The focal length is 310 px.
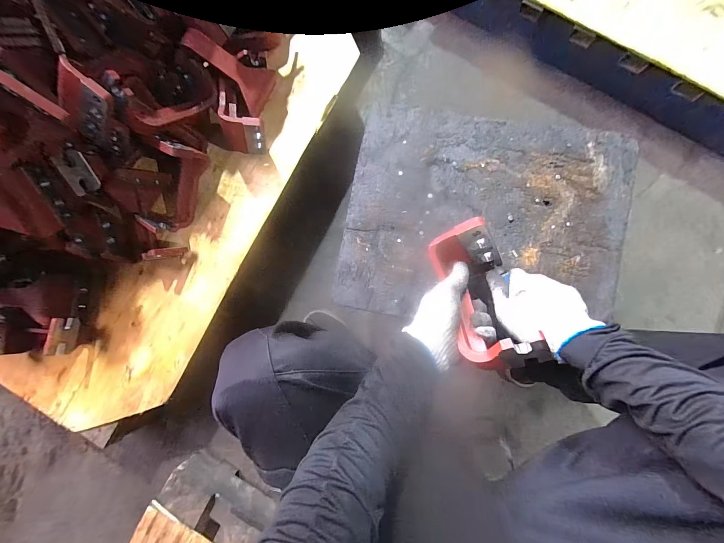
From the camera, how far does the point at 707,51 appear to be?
637 mm

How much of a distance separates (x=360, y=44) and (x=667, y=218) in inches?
34.70

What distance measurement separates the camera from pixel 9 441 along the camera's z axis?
790 mm

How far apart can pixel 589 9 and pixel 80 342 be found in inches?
49.78

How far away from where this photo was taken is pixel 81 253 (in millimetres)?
600

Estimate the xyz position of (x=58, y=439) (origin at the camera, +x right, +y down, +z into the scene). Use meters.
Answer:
(-0.776, 0.429, 0.803)

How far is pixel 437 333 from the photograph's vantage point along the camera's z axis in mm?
357

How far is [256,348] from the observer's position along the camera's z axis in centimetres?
30.2

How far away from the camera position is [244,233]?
65.1cm

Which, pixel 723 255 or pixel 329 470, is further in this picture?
pixel 723 255

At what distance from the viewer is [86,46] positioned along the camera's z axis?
49.6cm

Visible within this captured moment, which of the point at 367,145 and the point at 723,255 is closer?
the point at 367,145

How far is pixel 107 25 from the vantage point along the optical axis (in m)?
0.53

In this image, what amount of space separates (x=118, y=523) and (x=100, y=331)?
546 millimetres

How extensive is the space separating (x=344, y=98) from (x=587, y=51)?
0.56 meters

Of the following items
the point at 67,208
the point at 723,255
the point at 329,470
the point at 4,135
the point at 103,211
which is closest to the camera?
the point at 329,470

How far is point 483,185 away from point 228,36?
1.882 feet

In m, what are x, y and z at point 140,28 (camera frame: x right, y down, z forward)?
(-0.386, -0.425, 0.549)

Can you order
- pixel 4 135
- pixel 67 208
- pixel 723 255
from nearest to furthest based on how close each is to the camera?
pixel 4 135
pixel 67 208
pixel 723 255

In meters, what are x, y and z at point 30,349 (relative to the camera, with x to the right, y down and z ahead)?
(-0.701, 0.164, 0.664)

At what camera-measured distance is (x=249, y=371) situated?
289 mm

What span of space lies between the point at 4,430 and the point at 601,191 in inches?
58.38

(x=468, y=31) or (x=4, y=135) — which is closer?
(x=4, y=135)
